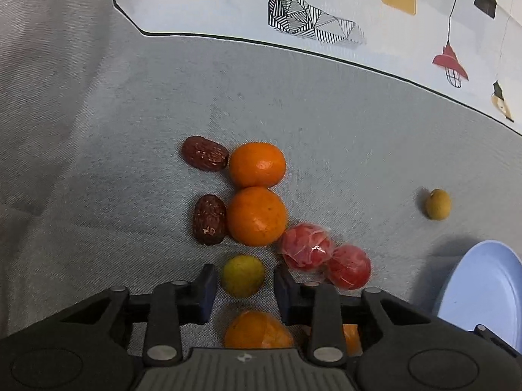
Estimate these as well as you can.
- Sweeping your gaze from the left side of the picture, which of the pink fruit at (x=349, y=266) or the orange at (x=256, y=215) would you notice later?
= the pink fruit
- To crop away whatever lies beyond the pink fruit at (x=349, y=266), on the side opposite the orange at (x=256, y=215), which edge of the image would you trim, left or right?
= right
